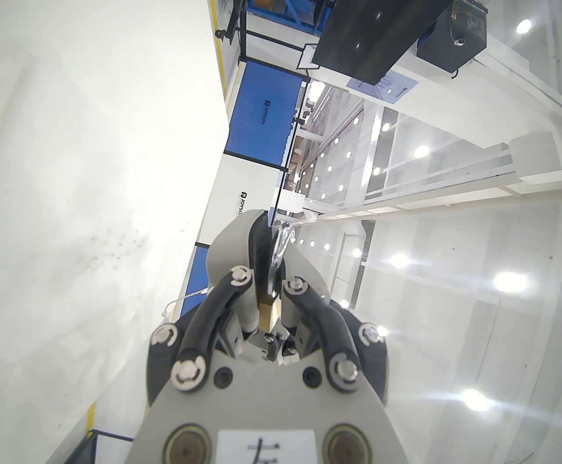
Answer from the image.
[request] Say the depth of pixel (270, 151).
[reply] ~3.08 meters
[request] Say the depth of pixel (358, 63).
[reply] ~2.10 meters
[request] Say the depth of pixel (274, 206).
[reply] ~3.10 meters
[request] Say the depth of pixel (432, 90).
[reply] ~2.61 meters
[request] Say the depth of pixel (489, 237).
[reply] ~3.39 meters
